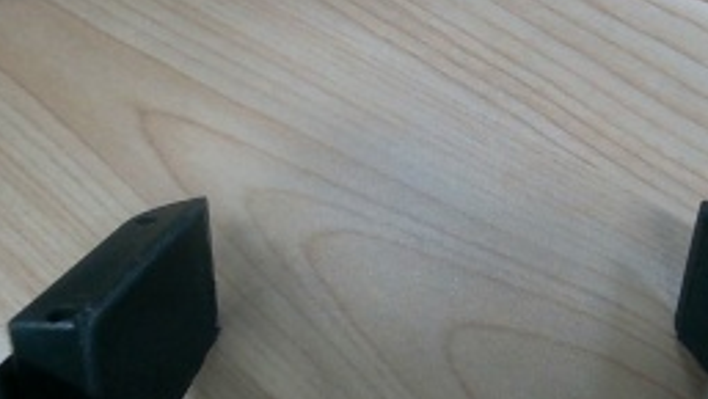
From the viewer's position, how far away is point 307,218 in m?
0.112

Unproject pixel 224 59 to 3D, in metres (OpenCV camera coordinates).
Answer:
(-0.028, -0.030, 0.132)

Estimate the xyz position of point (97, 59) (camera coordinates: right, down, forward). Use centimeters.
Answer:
(-5.5, -3.0, 13.3)

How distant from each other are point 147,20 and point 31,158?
0.040 meters

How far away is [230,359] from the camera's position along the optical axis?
0.100 meters

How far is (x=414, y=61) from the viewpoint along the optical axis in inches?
5.06

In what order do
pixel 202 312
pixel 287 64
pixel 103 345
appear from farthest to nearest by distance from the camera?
1. pixel 287 64
2. pixel 202 312
3. pixel 103 345

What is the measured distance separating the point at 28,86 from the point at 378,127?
0.246 ft

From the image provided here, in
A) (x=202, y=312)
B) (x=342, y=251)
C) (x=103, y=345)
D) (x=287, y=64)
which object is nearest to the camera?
(x=103, y=345)

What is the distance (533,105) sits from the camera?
0.398ft

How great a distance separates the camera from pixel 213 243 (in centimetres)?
11.1

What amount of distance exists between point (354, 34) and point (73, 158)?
0.208ft

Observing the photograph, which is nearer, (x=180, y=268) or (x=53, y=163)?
(x=180, y=268)

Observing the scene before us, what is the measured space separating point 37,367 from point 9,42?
102 millimetres

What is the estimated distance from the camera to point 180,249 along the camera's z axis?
0.079m

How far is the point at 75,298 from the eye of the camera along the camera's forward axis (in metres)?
0.063

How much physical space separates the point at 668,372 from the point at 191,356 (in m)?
0.075

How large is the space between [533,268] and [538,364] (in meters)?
0.017

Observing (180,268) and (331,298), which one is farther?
(331,298)

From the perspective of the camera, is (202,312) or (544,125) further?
(544,125)

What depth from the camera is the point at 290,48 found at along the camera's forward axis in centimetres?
13.2

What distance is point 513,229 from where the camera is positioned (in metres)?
0.108

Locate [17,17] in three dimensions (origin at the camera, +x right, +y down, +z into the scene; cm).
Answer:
(-7.6, -4.1, 14.1)
